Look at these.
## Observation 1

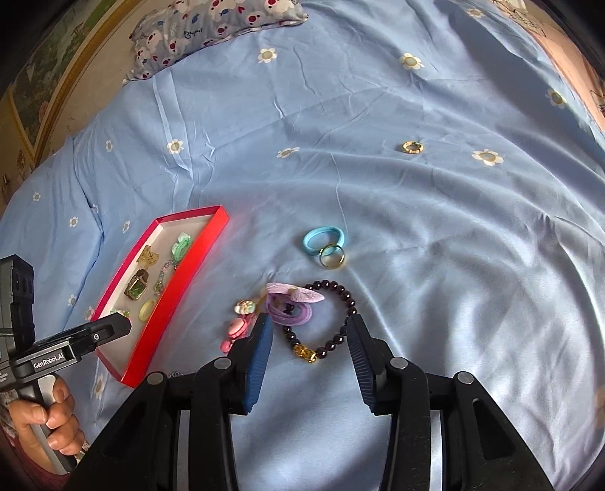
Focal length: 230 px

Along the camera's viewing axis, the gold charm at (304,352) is 15.4 cm out.
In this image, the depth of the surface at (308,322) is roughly 17.5 cm.
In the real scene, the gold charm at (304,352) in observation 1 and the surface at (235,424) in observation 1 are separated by 7.5 cm, point to point.
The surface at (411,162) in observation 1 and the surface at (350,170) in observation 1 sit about 7.8 cm from each other.
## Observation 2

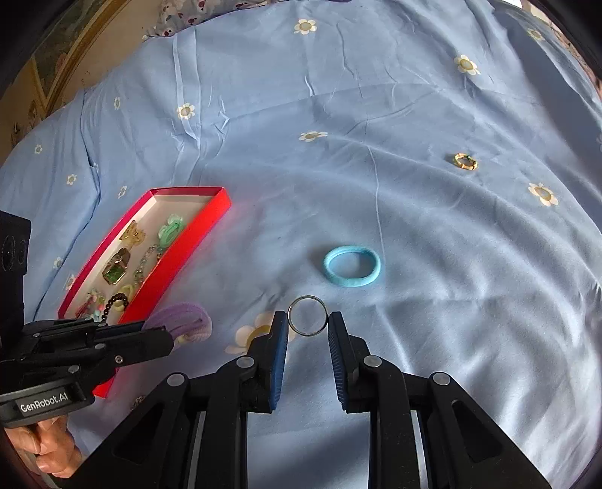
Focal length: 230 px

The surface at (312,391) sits 11.5 cm from the camera.
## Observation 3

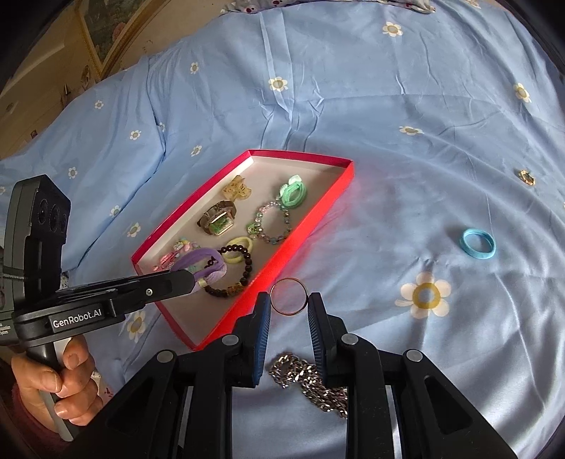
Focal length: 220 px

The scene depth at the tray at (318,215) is 23.5 cm.
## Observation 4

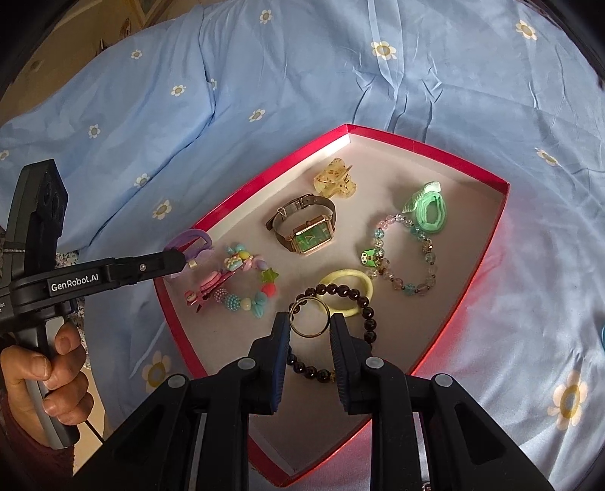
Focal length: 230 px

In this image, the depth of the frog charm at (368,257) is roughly 16.7 cm.
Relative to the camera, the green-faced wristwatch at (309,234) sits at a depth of 17.8 cm.
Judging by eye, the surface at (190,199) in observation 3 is 32.4 cm from the camera.
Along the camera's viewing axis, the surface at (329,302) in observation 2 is 15.4 cm out.
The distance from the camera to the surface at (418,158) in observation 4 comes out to 21.7 cm.
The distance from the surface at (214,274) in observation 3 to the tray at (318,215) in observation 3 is 12.6 cm.
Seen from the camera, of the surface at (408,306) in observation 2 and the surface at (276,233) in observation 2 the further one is the surface at (276,233) in observation 2.
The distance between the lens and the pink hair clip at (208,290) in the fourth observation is 16.8 cm.
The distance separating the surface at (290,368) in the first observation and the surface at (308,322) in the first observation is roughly 4.0 cm.
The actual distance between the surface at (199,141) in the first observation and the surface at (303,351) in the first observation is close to 55.1 cm.
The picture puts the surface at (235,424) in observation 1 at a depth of 12.8 cm.
